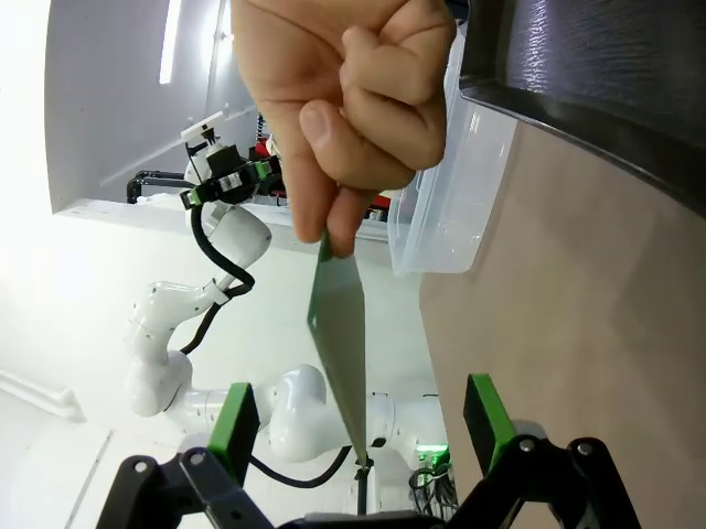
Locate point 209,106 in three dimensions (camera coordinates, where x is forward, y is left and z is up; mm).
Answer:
(3760, 1526, 1767)

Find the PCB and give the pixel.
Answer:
(340, 331)

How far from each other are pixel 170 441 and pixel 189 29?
11.108ft

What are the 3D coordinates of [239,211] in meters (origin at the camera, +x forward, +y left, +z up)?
(0.741, 0.219, 0.121)

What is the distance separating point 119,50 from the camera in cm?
191.9

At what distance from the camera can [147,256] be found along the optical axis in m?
1.814

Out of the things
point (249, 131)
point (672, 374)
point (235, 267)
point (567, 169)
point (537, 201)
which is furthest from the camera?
point (249, 131)

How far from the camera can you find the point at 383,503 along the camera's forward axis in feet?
3.736

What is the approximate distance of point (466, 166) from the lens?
44.3 centimetres

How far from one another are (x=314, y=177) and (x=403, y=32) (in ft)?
0.251

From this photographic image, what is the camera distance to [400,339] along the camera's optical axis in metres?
1.983

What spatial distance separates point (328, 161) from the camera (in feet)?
0.509

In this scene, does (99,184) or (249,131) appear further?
(249,131)

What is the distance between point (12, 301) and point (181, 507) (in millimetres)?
3027

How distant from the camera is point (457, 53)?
1.245 feet

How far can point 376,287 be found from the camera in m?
1.857

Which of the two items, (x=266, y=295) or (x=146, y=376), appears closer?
(x=146, y=376)

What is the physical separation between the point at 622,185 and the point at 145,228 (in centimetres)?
194.6
